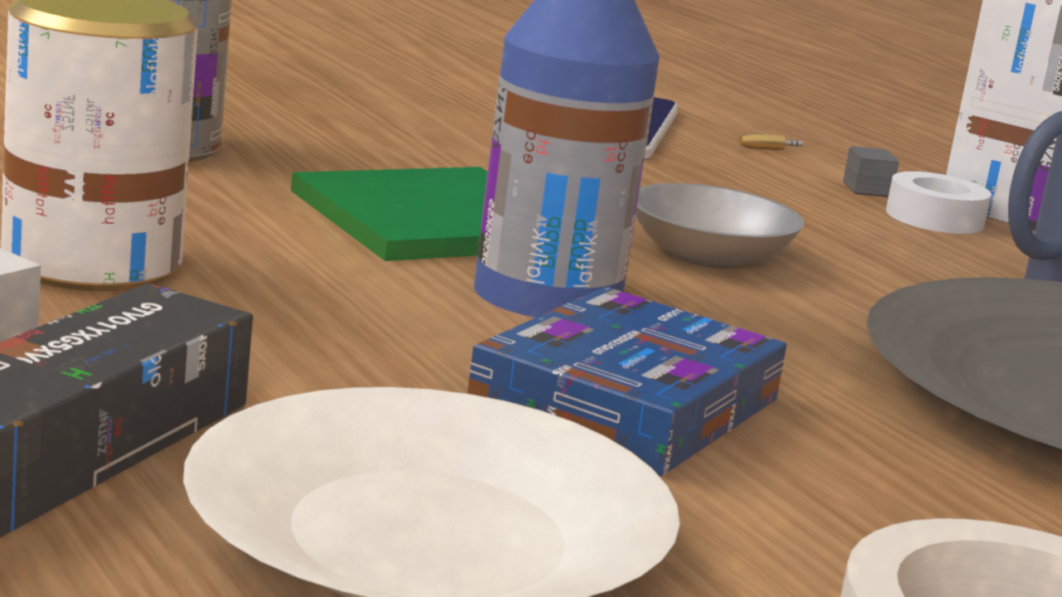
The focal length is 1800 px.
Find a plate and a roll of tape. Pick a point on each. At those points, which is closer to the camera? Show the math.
Plate: at (430, 496), depth ~ 58.0 cm
Roll of tape: at (938, 202), depth ~ 97.3 cm
Comparison: 58.0 < 97.3
Closer to the camera: plate
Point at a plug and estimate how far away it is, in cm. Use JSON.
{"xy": [767, 142], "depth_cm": 110.1}
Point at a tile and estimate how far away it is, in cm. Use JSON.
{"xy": [401, 208], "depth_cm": 85.7}
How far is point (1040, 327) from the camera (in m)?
0.81
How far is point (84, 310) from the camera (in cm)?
60.9
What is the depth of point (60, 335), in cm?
58.5
